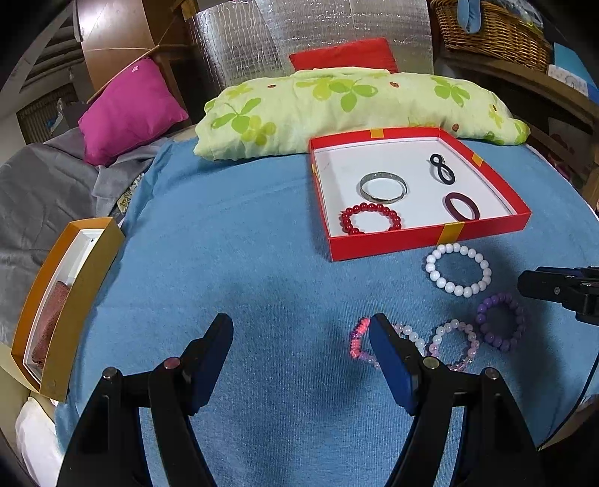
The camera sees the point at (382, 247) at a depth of 21 cm.
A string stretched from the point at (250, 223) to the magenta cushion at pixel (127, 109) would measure 66 cm.
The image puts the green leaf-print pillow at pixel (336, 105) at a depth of 34 cm.
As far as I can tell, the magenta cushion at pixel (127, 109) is 45 cm from the camera.
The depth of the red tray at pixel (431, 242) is 20 cm.
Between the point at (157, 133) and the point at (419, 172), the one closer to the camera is the point at (419, 172).
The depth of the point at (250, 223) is 29 cm.
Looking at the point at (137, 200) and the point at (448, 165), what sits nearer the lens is the point at (448, 165).
